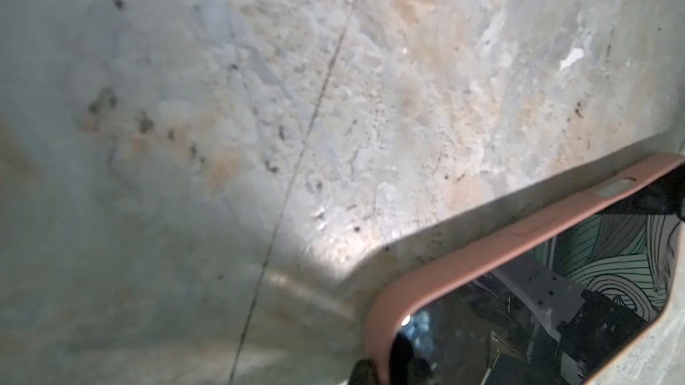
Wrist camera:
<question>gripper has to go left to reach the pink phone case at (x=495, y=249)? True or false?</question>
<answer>false</answer>
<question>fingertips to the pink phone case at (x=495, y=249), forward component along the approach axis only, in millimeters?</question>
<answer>22 mm</answer>
